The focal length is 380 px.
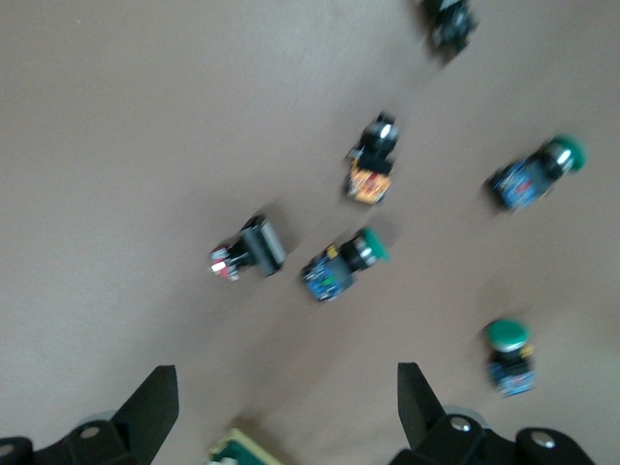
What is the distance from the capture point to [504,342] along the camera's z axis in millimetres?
384

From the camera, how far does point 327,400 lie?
41.3 cm

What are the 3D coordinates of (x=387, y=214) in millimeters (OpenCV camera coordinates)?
(73, -19, 365)

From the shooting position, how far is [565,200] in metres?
0.380

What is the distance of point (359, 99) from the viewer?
33.5 centimetres

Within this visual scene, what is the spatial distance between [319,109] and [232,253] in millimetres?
151

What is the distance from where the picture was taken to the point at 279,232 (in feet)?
1.180

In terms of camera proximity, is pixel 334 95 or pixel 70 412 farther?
pixel 70 412

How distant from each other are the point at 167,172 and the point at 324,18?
19.1 centimetres

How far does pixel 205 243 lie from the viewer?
1.166 feet

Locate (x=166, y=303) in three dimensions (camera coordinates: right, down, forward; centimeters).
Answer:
(-14.3, 6.8, 36.7)

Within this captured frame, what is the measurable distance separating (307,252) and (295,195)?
0.188 feet

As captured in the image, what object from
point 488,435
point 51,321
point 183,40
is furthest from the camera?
point 51,321

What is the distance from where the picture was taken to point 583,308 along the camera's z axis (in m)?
0.415

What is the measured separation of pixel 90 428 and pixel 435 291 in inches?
13.57

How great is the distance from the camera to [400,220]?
14.48 inches

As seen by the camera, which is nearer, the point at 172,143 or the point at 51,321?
the point at 172,143

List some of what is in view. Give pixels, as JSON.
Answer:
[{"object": "load switch", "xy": [237, 452]}]
